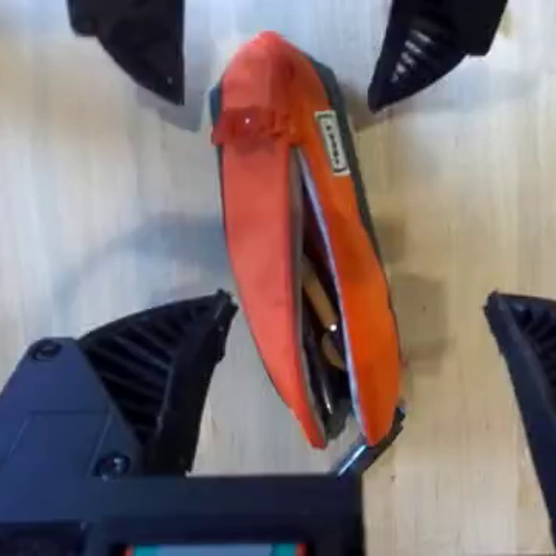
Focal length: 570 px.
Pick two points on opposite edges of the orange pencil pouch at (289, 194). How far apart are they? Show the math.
True size ≈ 22.6 cm
Opposite edges: (252, 38), (345, 424)
Apparent size = √((345 − 252)² + (424 − 38)²) = 397 px
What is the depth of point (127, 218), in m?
0.344
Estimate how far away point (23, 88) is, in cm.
32.6
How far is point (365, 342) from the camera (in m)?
0.309
